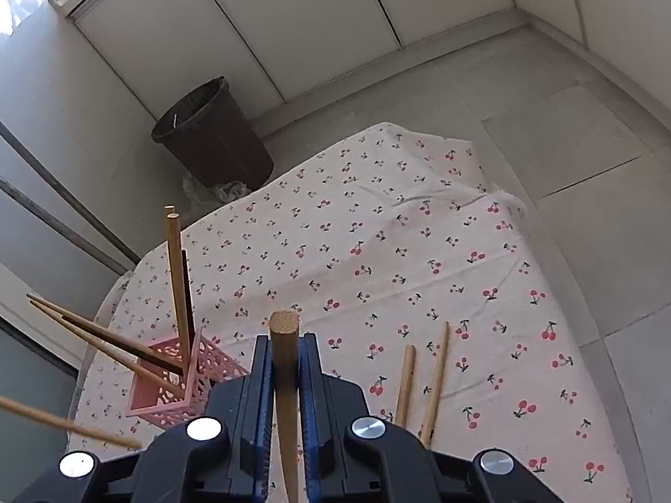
> If a hook dragged the basket at x=210, y=366 horizontally until it reached the nearer side edge of the picture, would it move right or left?
Left
> Would nudging the camera leftward bring the basket at x=210, y=366 closer to the middle of the view?
Yes
